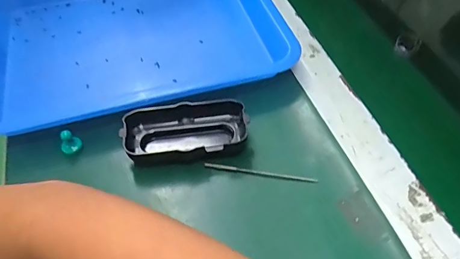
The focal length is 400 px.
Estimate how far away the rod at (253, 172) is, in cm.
34.8
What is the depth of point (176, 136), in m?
0.35
